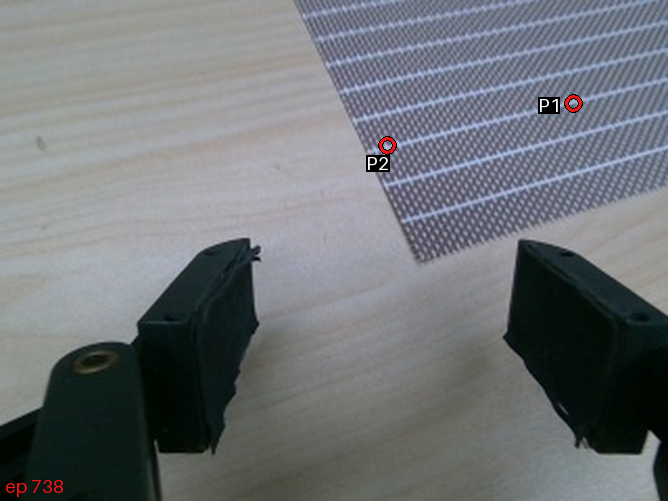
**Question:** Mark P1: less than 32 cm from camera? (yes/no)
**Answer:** yes

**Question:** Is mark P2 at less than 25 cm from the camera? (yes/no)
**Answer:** yes

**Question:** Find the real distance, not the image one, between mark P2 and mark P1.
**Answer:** 6.6 cm

